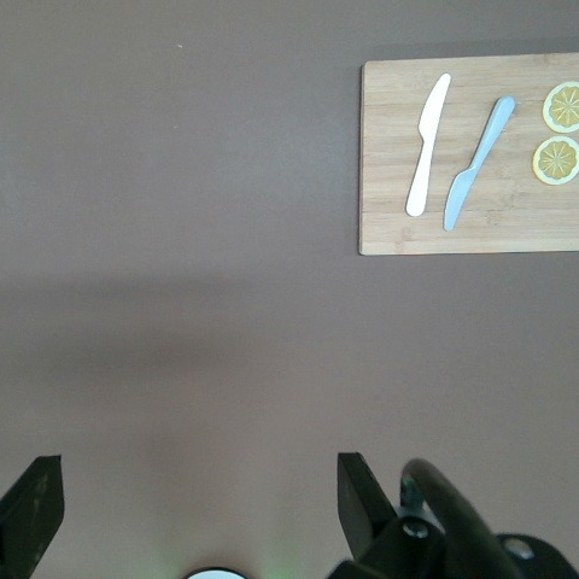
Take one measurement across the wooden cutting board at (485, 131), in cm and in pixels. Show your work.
True span ≈ 24.1 cm
Edges: (484, 56), (488, 252)
Apparent span = √((488 − 484)² + (252 − 56)²) = 196 px
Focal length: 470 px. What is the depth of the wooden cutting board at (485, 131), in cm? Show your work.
Distance = focal length × true span / apparent span = 470 × 24.1 / 196 = 57.8 cm
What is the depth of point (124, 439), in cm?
67.9
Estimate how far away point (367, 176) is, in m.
0.59
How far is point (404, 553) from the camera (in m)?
0.10
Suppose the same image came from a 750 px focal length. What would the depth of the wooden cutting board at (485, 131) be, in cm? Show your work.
Distance = focal length × true span / apparent span = 750 × 24.1 / 196 = 92.2 cm
